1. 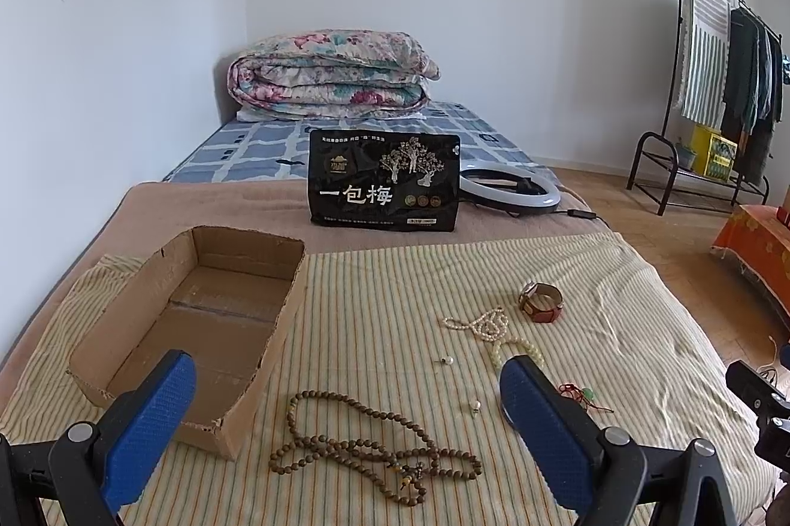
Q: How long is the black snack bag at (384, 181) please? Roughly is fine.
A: I make the black snack bag at (384, 181) about 24 cm.
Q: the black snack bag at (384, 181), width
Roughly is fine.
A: It measures about 15 cm.
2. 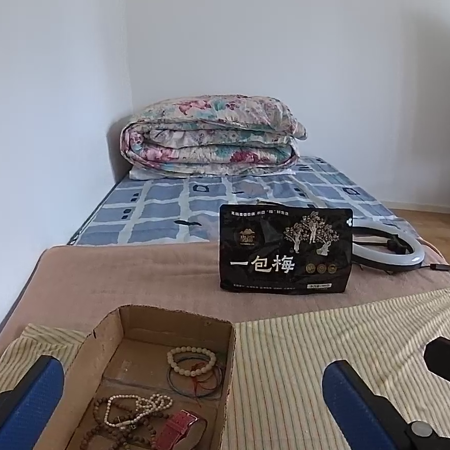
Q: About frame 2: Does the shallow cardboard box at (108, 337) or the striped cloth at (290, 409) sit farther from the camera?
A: My answer is the shallow cardboard box.
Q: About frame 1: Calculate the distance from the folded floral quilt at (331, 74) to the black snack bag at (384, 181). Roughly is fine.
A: approx 80 cm
